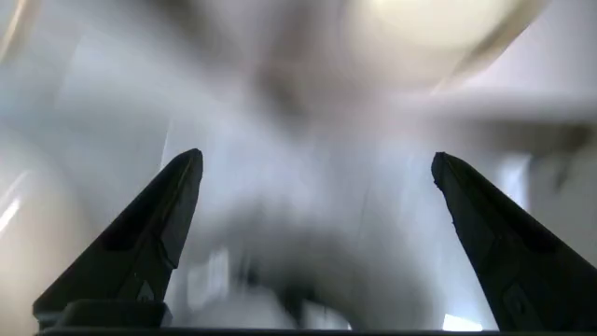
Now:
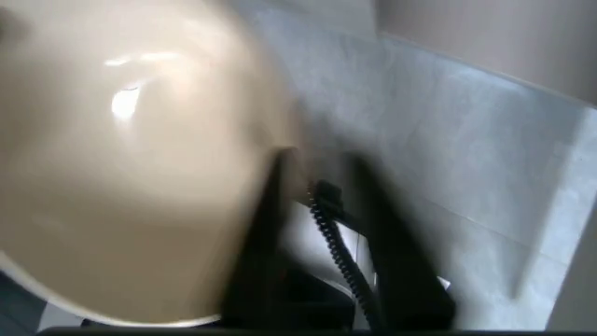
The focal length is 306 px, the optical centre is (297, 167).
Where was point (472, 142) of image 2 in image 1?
[418, 208]
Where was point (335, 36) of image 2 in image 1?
[277, 144]
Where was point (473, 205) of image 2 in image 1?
[439, 267]
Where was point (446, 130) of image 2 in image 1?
[392, 202]
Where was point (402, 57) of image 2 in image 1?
[337, 149]
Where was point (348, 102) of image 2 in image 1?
[302, 196]
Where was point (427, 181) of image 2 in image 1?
[391, 253]
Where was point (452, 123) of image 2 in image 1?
[396, 195]
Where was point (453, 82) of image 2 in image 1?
[385, 160]
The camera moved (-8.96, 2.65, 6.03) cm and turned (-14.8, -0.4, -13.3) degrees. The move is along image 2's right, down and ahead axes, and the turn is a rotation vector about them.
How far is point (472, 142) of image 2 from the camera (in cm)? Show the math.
Same point in image 1: (418, 208)
Lens distortion: small
Without the rotation = (418, 208) rotated by (14.8, 0.4, 13.3) degrees = (415, 156)
Shift in x = 415 - 472 = -57 px
Pixels from centre = 415 - 297 = 118 px
Depth = (focal length · move right - pixels from centre · move ahead) / shift = (306 · (-8.96) - 118 · 6.03) / (-57) = (-2741.76 - 711.54) / (-57) = -3453.3 / (-57) = 60.6 cm
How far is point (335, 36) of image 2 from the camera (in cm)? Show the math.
Same point in image 1: (277, 144)
Lens distortion: small
Without the rotation = (277, 144) rotated by (14.8, 0.4, 13.3) degrees = (294, 58)
Shift in x = 294 - 335 = -41 px
Pixels from centre = 294 - 297 = -3 px
Depth = (focal length · move right - pixels from centre · move ahead) / shift = (306 · (-8.96) - (-3) · 6.03) / (-41) = (-2741.76 - (-18.09)) / (-41) = -2723.67 / (-41) = 66.4 cm
